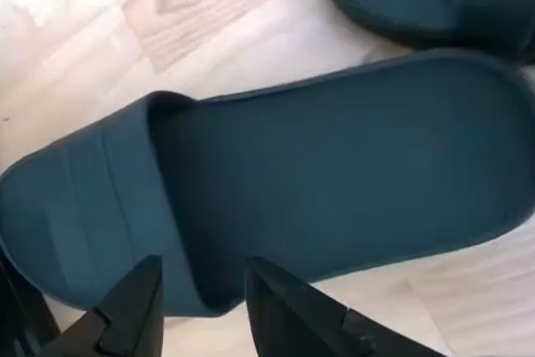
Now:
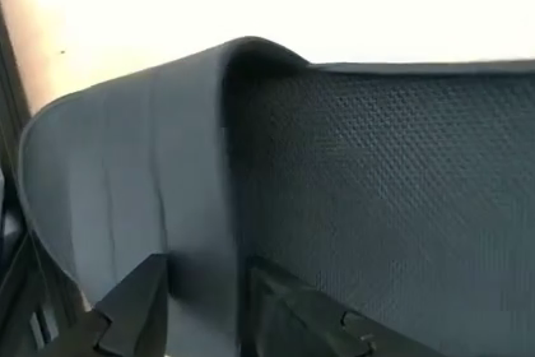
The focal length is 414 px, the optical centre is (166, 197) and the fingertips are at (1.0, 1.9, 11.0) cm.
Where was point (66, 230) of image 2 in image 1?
[51, 253]
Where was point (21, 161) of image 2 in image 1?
out of view
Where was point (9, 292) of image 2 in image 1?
out of view
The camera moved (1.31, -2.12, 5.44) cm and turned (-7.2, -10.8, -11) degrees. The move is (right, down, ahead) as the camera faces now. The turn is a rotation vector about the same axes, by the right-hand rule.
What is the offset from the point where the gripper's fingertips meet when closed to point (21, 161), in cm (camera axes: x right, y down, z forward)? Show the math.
Match in image 1: out of view, so can't triangulate
Depth by eye ≈ 16.8 cm
Right of the camera = (x - centre x) * depth / focal length = (21 - 166) * 16.8 / 414 = -5.9 cm
Down from the camera = (y - centre y) * depth / focal length = (161 - 197) * 16.8 / 414 = -1.5 cm
Offset = (right, down, depth) - fingertips = (-5.9, -1.5, 16.8) - (1.0, 1.9, 11.0) = (-6.9, -3.4, 5.8) cm
Is that point where the fingertips would close? no
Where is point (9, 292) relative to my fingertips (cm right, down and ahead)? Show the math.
Match in image 1: out of view, so can't triangulate
Depth by eye ≈ 17.8 cm
Right of the camera = (x - centre x) * depth / focal length = (9 - 166) * 17.8 / 414 = -6.8 cm
Down from the camera = (y - centre y) * depth / focal length = (292 - 197) * 17.8 / 414 = 4.1 cm
Offset = (right, down, depth) - fingertips = (-6.8, 4.1, 17.8) - (1.0, 1.9, 11.0) = (-7.8, 2.2, 6.8) cm
Is that point where the fingertips would close? no
